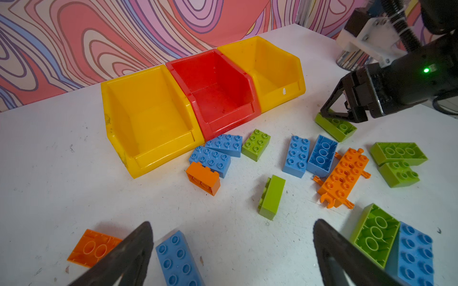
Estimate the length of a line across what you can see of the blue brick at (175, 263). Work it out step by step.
Real size ≈ 3.6 cm
Endpoints: (162, 270), (192, 257)
Size in pixels = √((192 - 162)² + (270 - 257)²) = 33 px
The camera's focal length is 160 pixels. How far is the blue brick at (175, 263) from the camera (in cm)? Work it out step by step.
Depth = focal length × real size / size in pixels = 160 × 3.6 / 33 = 17.5 cm
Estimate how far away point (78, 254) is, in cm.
19.1
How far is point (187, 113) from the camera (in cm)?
26.1
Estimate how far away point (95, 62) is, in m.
0.439
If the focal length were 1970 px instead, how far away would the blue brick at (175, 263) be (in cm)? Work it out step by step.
Depth = focal length × real size / size in pixels = 1970 × 3.6 / 33 = 214.9 cm
